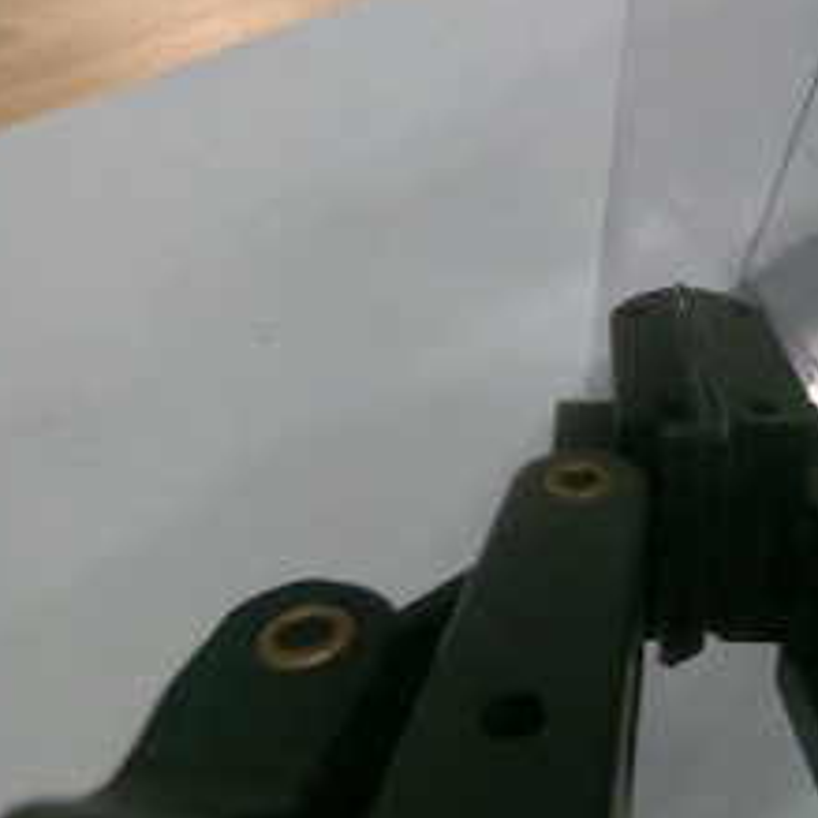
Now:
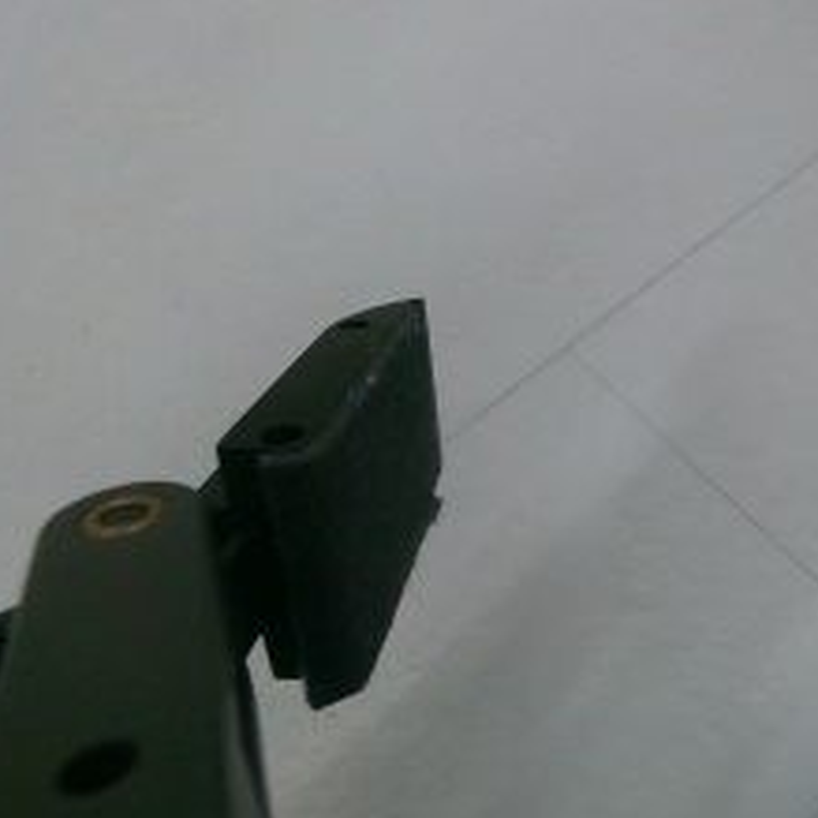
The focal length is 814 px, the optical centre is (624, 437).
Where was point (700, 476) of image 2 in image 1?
out of view
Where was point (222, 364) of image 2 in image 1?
out of view
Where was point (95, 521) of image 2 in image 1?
on the gripper
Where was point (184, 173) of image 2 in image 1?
out of view
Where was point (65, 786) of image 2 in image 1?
on the gripper
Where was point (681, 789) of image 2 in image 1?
out of view
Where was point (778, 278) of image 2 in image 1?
out of view
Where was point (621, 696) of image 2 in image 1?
out of view
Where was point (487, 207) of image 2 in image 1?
out of view
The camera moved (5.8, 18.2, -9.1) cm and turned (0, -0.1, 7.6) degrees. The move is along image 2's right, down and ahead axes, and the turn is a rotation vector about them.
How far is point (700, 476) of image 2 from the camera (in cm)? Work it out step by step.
Match in image 1: out of view, so can't triangulate
Depth ≈ 15.6 cm
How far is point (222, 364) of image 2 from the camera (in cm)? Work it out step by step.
Match in image 1: out of view, so can't triangulate
Depth ≈ 16.2 cm
